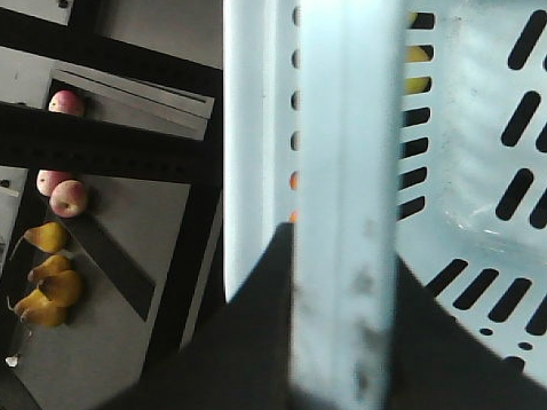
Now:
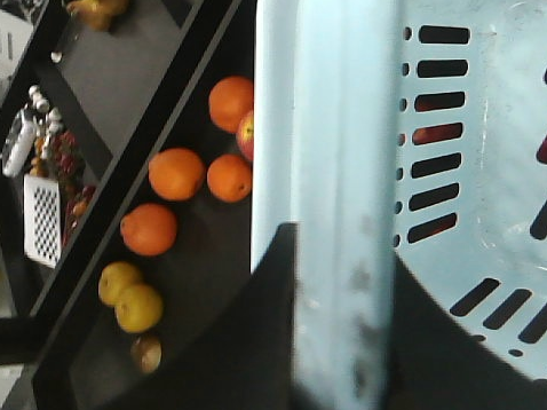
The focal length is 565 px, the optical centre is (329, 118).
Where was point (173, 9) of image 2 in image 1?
[132, 295]
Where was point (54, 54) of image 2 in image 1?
[9, 359]
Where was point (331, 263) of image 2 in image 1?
moved
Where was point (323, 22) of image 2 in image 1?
moved
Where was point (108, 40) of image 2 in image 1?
[66, 334]
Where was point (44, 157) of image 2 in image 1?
out of view
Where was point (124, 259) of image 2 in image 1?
out of view
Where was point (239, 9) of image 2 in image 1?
[207, 296]
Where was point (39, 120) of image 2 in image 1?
out of view
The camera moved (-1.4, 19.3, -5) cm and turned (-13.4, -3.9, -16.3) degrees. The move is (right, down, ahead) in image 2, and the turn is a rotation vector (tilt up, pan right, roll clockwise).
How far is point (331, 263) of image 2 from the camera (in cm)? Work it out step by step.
In image 1: it moved, so can't triangulate
Depth ≈ 8.4 cm
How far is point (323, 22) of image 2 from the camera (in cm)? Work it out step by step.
In image 1: it moved, so can't triangulate
Depth ≈ 7.6 cm
